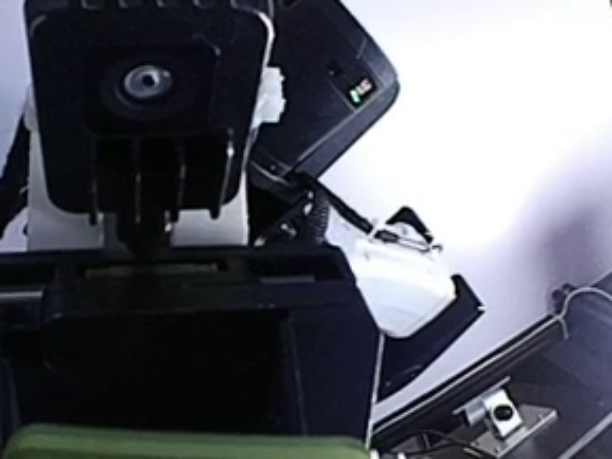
Between the spot at pixel (242,1) and the spot at pixel (530,438), how far is it? Answer in centimetres. Return JSON.
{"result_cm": 90.2}
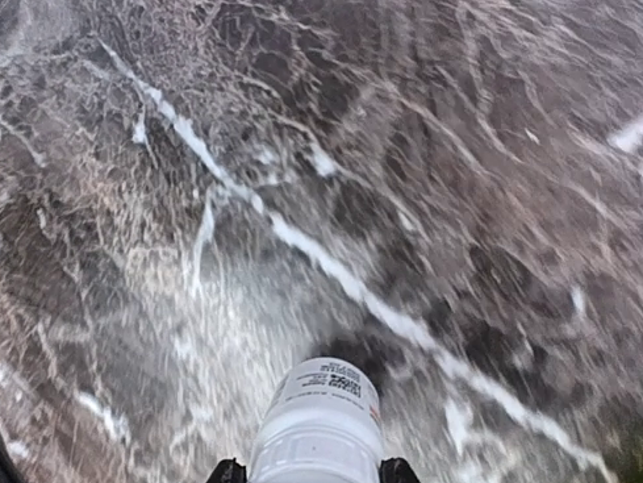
Between the spot at pixel (71,371) and the spot at pixel (581,371), how far is it? Answer in centimetres. Return JSON.
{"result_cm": 19.8}
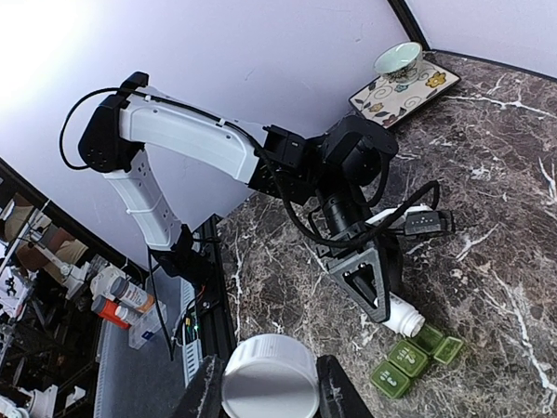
Between the spot at pixel (107,14) and the spot at pixel (248,286), how far is it? Answer in centimetres. Return JSON.
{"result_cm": 64.3}
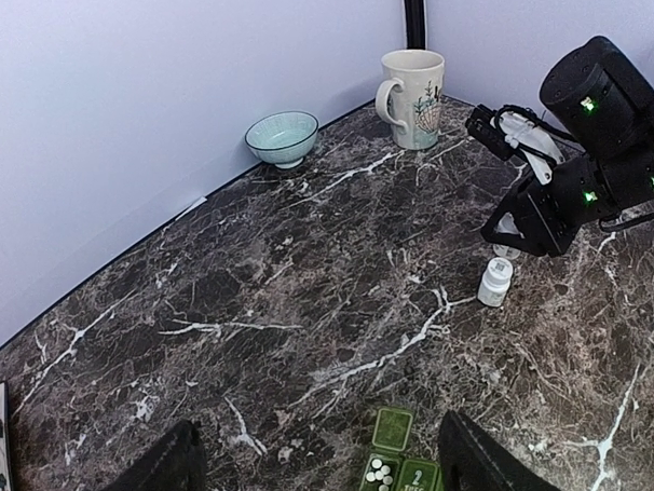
Between the spot at pixel (283,179) and the spot at pixel (142,169), how far is it? Answer in centimetres. Return JSON.
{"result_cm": 21.1}
